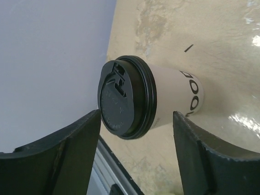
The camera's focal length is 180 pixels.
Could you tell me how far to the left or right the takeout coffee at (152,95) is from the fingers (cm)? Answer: Right 1.4 cm.
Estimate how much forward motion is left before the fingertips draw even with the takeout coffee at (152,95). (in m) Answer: 0.022 m.
